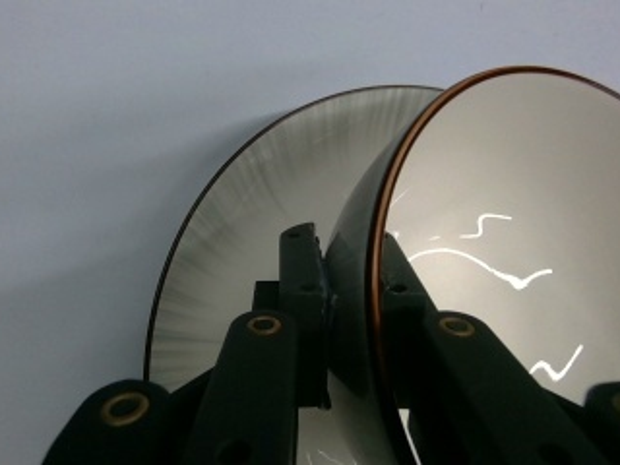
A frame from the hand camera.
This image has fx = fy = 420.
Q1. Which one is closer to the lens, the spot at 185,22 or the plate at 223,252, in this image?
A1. The plate at 223,252

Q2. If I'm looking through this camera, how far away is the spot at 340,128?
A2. 14.7 cm

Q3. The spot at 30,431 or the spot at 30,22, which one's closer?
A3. The spot at 30,431

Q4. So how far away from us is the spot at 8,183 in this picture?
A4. 13.0 cm

